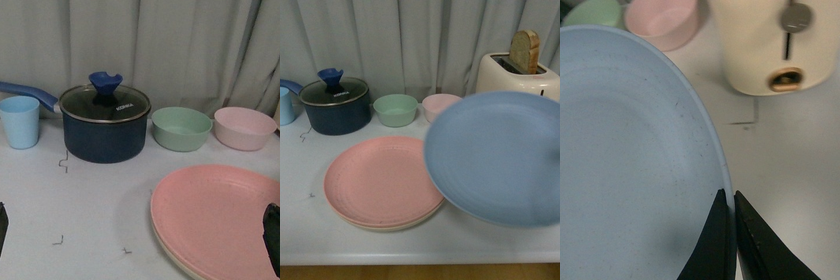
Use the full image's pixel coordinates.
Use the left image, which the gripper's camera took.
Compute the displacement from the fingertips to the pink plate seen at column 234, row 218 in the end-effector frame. 0.180 m right / 0.246 m down / 0.248 m forward
